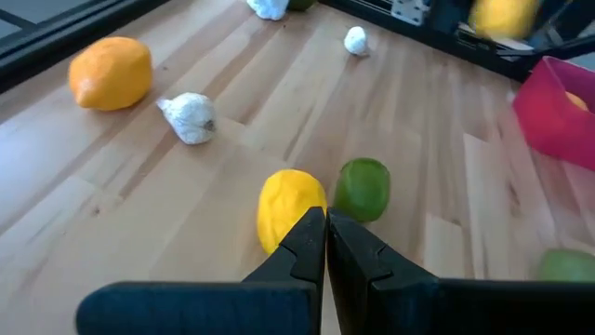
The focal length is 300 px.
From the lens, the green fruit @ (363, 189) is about 22.0 centimeters away.
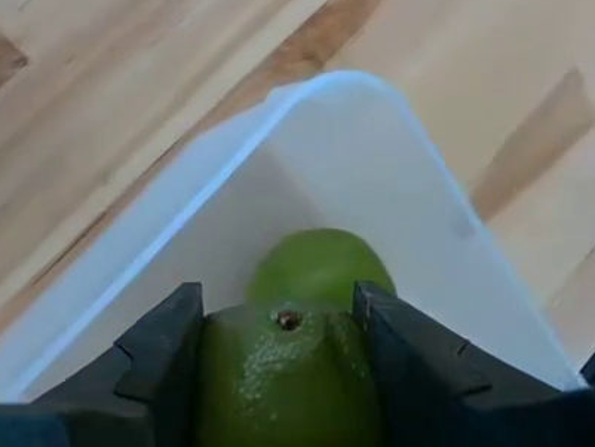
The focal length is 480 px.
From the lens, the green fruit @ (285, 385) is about 8.1 centimeters away.
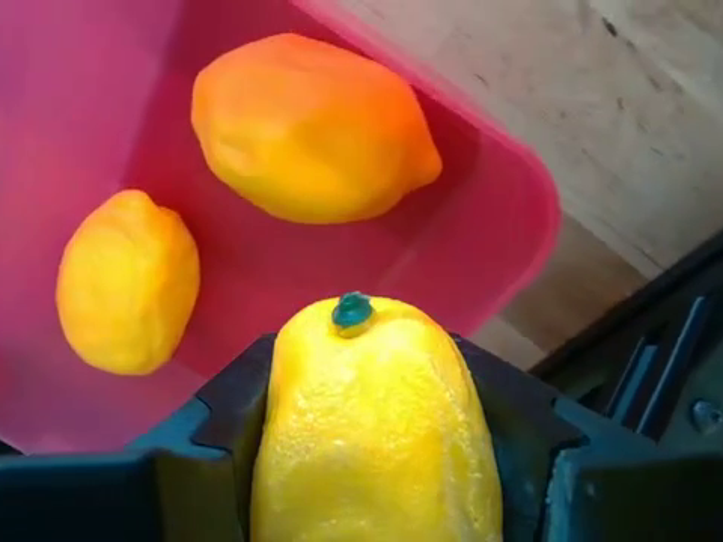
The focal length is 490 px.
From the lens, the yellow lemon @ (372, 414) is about 7.0 centimeters away.
